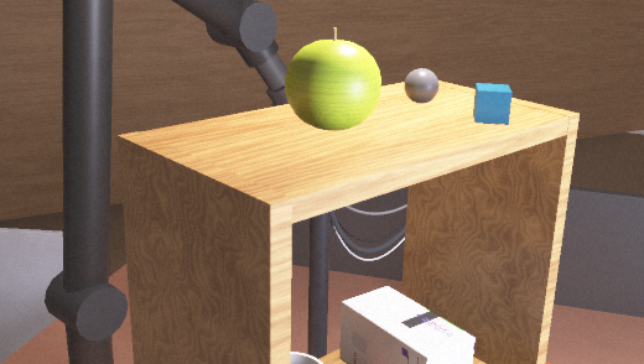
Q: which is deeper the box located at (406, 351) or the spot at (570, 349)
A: The spot at (570, 349) is further away.
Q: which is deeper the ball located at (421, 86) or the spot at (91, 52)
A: The spot at (91, 52) is further away.
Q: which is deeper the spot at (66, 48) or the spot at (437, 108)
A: The spot at (66, 48) is further away.
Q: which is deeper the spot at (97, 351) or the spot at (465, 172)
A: The spot at (97, 351) is further away.
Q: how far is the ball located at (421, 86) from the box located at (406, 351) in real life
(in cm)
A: I'd say 25.0 cm.
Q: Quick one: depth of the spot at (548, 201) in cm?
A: Estimated at 73.2 cm.
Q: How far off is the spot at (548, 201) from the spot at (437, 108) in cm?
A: Roughly 13.9 cm in a straight line.
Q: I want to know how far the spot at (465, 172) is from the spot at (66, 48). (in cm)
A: Close to 57.8 cm.
